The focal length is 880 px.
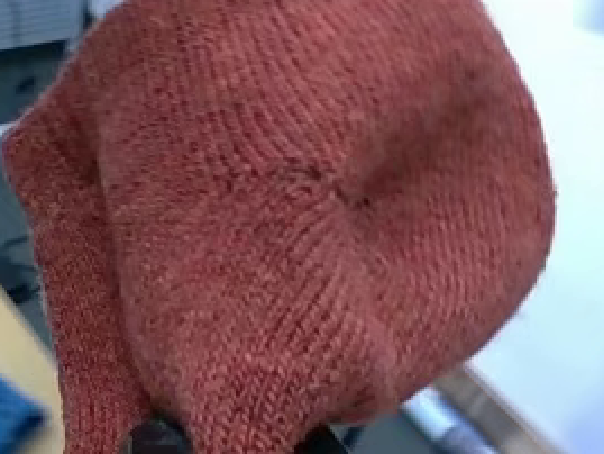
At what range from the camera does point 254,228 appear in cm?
9.0

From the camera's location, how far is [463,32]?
0.110m

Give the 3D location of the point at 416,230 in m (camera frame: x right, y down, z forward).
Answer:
(0.012, 0.001, 0.103)

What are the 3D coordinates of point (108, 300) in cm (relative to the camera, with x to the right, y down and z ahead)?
(-2.3, 0.9, 10.1)

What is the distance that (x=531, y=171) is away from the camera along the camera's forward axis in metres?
0.113

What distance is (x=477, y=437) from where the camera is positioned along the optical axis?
3.900 ft

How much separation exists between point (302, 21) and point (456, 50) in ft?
0.065

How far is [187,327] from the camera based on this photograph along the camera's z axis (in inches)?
3.37

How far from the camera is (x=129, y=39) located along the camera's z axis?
0.329 feet

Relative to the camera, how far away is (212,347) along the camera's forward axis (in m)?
0.082

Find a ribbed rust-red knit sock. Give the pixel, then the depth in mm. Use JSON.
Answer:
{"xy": [299, 228], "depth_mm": 90}

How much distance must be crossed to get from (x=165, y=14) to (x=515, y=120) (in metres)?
0.044

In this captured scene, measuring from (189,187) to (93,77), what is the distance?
21 millimetres

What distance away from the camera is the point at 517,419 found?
44.98 inches
